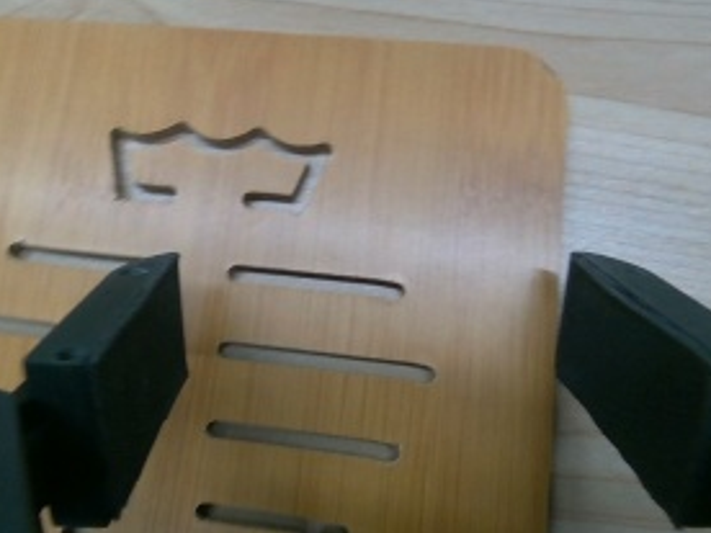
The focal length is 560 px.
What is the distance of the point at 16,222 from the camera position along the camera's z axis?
117 millimetres

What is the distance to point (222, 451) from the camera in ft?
0.351

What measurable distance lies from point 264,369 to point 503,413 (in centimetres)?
4.6

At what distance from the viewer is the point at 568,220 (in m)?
0.114

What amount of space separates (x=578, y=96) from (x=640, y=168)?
0.76 inches

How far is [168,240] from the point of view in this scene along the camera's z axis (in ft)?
0.377

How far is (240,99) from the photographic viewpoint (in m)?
0.118

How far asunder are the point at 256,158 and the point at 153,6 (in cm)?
4.5

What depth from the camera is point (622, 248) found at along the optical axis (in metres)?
0.113

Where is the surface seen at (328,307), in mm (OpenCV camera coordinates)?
(-5, 8, 111)

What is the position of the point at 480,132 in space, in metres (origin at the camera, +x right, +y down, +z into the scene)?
(0.026, -0.028, 0.117)

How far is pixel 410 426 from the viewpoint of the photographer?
107 millimetres

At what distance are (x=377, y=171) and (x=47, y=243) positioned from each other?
72 mm

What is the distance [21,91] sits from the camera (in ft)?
0.399

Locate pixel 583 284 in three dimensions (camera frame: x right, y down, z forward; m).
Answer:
(0.034, 0.003, 0.085)

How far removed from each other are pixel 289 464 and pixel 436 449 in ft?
0.091

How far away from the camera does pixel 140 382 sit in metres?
0.074

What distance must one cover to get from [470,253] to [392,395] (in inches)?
1.25
